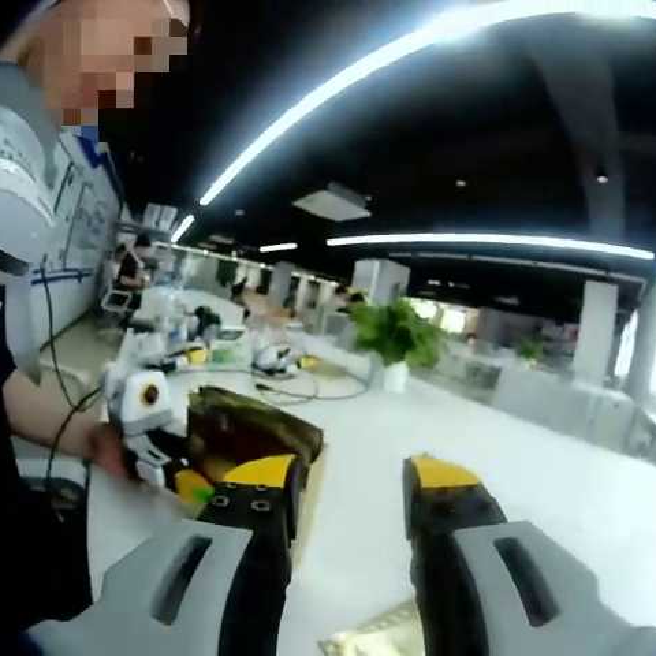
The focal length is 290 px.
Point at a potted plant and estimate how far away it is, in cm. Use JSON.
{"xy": [392, 331], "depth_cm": 93.1}
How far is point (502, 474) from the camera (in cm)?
48.1
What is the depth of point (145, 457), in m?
0.215
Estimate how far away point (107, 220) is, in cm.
374.2
